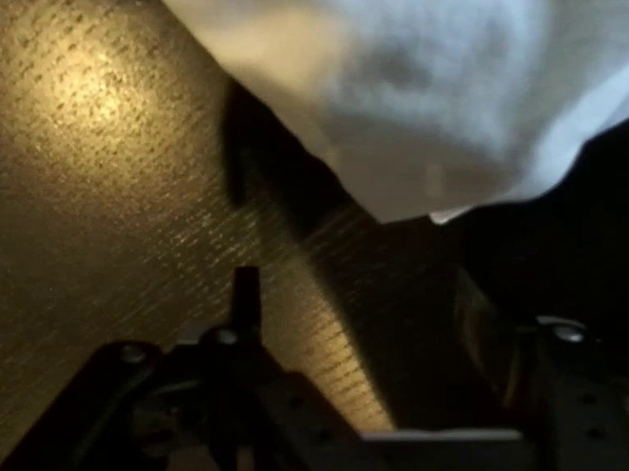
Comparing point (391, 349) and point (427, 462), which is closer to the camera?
point (427, 462)

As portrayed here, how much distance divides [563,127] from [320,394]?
7.4cm

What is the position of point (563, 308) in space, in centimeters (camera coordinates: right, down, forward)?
(8.1, 2.4, 20.8)

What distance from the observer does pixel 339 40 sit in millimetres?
121

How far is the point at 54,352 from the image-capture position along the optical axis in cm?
20.6

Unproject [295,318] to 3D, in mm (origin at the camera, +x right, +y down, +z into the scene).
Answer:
(-7, 28, 203)

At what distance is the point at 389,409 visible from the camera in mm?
232

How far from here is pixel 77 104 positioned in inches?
6.17

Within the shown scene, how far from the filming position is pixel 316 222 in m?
0.183

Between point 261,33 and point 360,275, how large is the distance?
0.306 feet

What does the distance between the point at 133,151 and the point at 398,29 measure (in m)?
0.084

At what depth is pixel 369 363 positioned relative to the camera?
21.7 cm

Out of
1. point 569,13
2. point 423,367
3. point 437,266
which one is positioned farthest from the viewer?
point 423,367

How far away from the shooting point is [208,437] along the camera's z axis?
0.120 metres

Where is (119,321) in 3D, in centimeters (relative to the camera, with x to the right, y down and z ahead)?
(-6.7, 2.9, 20.0)

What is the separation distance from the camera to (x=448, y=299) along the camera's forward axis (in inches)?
8.00

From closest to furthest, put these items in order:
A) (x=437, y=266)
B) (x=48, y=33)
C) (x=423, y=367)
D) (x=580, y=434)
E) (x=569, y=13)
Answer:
1. (x=580, y=434)
2. (x=569, y=13)
3. (x=48, y=33)
4. (x=437, y=266)
5. (x=423, y=367)

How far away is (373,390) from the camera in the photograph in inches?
8.88

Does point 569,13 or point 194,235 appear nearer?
point 569,13

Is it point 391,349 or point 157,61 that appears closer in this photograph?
point 157,61

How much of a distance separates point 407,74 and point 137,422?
8.6 centimetres

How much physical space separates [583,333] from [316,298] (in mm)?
88

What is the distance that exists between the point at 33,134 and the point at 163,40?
0.047 m
